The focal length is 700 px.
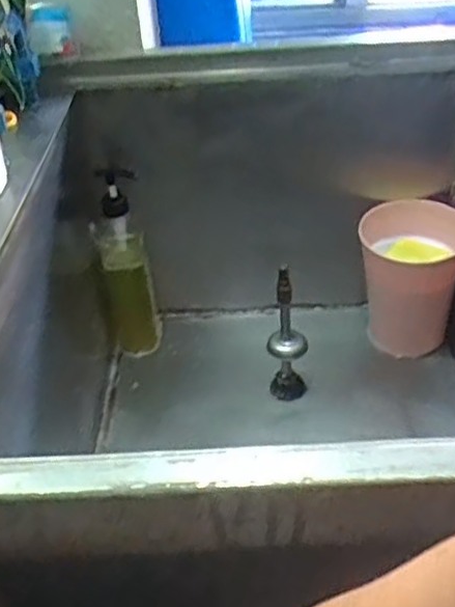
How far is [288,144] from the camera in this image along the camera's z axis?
41.58 inches

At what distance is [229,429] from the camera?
37.53 inches

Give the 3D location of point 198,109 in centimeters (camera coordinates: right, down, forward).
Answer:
(-4.1, -27.3, 98.0)

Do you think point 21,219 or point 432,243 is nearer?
point 21,219

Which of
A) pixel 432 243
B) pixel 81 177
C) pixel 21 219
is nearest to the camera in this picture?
pixel 21 219

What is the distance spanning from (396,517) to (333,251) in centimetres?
87.0

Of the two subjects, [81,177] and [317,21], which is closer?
[81,177]

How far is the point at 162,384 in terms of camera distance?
39.63 inches

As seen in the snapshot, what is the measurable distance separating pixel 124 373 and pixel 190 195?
0.297m

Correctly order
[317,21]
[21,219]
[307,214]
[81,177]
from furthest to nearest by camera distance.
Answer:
[317,21] > [307,214] > [81,177] > [21,219]

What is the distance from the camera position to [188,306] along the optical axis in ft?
4.050

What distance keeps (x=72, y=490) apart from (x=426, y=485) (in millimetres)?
178

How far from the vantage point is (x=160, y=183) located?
108.5 cm

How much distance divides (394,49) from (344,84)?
80mm

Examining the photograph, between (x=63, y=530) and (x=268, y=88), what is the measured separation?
0.740m

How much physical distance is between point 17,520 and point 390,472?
0.194 meters

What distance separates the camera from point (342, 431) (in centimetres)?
94.1

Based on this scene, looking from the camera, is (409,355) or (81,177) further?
(409,355)

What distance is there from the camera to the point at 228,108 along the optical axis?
0.986m

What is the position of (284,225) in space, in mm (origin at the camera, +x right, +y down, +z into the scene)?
(95, -129, 1160)

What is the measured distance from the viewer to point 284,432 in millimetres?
953

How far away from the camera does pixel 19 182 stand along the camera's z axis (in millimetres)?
728

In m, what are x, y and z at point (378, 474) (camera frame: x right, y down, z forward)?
(0.076, 0.086, 0.352)
